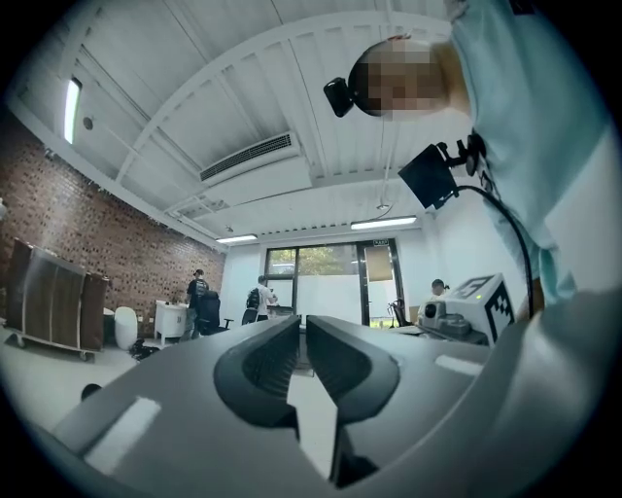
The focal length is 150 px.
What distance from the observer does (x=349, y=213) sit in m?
3.089

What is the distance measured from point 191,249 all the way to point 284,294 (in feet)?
8.947

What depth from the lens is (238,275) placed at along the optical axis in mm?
4118

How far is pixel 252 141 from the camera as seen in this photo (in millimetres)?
1561

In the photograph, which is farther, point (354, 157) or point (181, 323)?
point (181, 323)

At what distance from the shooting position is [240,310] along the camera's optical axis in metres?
3.727

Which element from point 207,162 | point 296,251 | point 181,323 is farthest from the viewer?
point 296,251

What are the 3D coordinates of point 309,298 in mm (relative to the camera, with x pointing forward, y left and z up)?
(3614, -11, -1313)

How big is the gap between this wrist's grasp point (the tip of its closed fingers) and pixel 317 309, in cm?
368.1

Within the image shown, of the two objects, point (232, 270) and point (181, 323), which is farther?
point (232, 270)

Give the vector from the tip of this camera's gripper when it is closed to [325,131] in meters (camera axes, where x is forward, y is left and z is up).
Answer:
(1.370, -0.181, 1.407)

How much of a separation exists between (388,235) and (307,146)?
284.4 centimetres

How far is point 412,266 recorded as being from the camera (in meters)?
2.977

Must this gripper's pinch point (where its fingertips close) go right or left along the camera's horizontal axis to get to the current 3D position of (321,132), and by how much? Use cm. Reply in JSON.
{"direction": "right", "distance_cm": 13.5}

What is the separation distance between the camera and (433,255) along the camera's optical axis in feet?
8.656

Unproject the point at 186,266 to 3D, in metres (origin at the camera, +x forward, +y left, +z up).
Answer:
(3.049, 3.075, -0.517)

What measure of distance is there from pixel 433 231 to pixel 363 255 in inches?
69.15

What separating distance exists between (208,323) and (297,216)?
2843mm

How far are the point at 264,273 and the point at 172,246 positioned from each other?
97.55 inches

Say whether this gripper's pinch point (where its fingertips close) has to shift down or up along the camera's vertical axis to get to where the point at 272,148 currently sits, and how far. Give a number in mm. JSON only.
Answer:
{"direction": "up", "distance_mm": 1085}

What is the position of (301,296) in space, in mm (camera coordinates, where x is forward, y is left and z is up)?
(3681, 189, -1285)

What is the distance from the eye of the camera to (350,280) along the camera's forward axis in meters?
3.490

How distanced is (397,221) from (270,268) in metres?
3.406

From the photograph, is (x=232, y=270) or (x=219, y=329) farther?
(x=232, y=270)

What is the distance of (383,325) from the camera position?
292.3 centimetres

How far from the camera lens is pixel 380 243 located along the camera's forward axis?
11.640 feet

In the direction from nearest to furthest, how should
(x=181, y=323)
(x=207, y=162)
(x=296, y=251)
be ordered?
(x=207, y=162) → (x=181, y=323) → (x=296, y=251)
